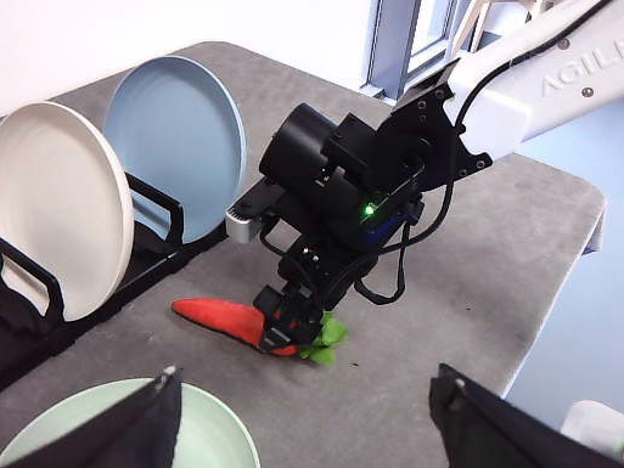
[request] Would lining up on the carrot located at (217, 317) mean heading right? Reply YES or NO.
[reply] NO.
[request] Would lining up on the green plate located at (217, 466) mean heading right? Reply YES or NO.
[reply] NO.
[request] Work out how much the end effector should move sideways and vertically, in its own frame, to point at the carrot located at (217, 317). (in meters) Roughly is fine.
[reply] Left by 0.09 m; down by 0.16 m.
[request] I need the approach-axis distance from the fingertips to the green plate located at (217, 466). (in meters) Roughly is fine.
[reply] 0.24 m.
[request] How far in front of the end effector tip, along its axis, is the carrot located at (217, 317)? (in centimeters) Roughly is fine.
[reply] 38 cm.
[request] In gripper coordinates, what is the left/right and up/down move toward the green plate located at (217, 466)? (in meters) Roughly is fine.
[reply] Left by 0.07 m; down by 0.23 m.
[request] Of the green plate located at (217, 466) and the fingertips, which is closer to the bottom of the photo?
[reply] The green plate located at (217, 466).
